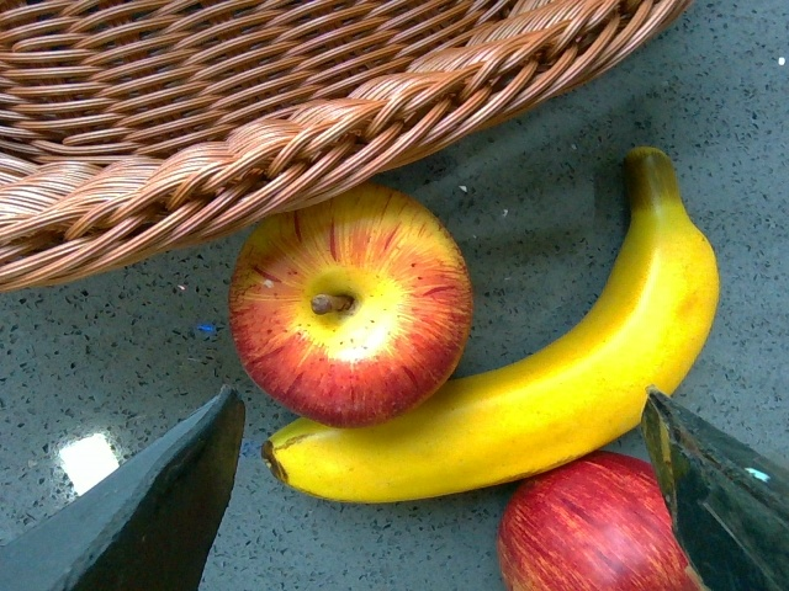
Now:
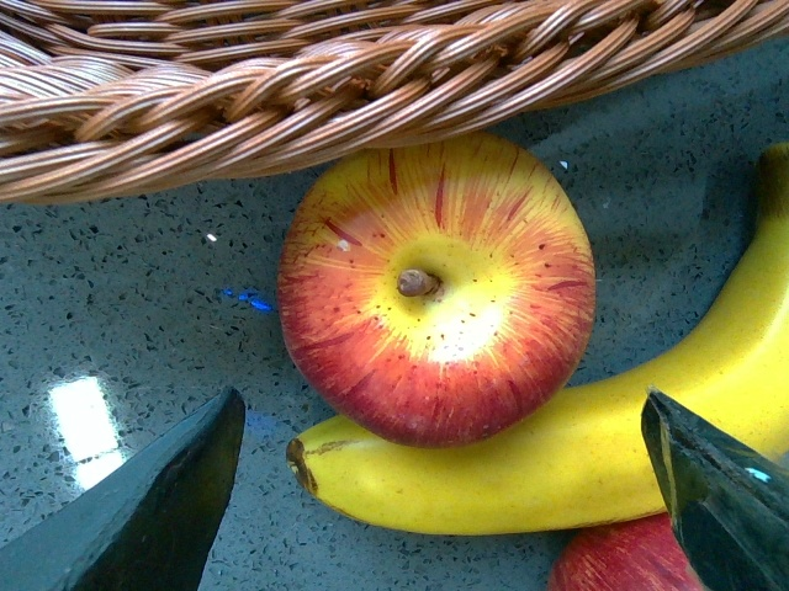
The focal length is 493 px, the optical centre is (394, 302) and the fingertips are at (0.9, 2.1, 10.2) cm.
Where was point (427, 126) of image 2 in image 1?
[307, 195]
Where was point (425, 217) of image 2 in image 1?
[324, 255]
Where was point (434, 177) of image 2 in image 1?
[326, 225]
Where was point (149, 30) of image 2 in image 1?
[110, 134]
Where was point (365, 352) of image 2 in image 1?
[294, 359]
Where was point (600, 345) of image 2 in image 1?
[518, 332]
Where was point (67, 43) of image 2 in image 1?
[48, 153]
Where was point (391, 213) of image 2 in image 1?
[299, 256]
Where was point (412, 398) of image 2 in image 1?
[333, 388]
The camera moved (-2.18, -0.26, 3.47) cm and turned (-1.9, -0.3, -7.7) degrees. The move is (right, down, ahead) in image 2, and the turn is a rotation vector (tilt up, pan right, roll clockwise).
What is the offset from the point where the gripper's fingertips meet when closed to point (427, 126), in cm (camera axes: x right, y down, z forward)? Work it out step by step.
Match in image 1: (307, 195)
Lens distortion: small
Corrected for the turn = (307, 195) rotated by (1.9, 0.3, 7.7) degrees = (325, 167)
Disparity in x = 325 − 427 = -102 px
Pixels from centre = 325 − 394 = -69 px
Depth = (focal length × move right − pixels from centre × move ahead) ÷ disparity = (493 × (-2.18) − (-69) × 3.47) ÷ (-102) = (-1074.74 − (-239.43)) ÷ (-102) = -835.31 ÷ (-102) = 8.2 cm
Right of the camera = (x − centre x) × depth ÷ focal length = (427 − 394) × 8.2 ÷ 493 = 0.5 cm
Down from the camera = (y − centre y) × depth ÷ focal length = (126 − 302) × 8.2 ÷ 493 = -2.9 cm
From the fingertips = (right, down, depth) − fingertips = (0.5, -2.9, 8.2) − (0.9, 2.1, 10.2) = (-0.4, -5.0, -2.0) cm
If I closed now, would that point be between the fingertips? no
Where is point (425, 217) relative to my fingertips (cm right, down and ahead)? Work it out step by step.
Match in image 1: (324, 255)
Lens distortion: small
Corrected for the turn = (324, 255) rotated by (1.9, 0.3, 7.7) degrees = (334, 230)
Disparity in x = 334 − 425 = -91 px
Pixels from centre = 334 − 394 = -60 px
Depth = (focal length × move right − pixels from centre × move ahead) ÷ disparity = (493 × (-2.18) − (-60) × 3.47) ÷ (-91) = (-1074.74 − (-208.2)) ÷ (-91) = -866.54 ÷ (-91) = 9.5 cm
Right of the camera = (x − centre x) × depth ÷ focal length = (425 − 394) × 9.5 ÷ 493 = 0.6 cm
Down from the camera = (y − centre y) × depth ÷ focal length = (217 − 302) × 9.5 ÷ 493 = -1.6 cm
From the fingertips = (right, down, depth) − fingertips = (0.6, -1.6, 9.5) − (0.9, 2.1, 10.2) = (-0.3, -3.7, -0.7) cm
If I closed now, would that point be between the fingertips? no
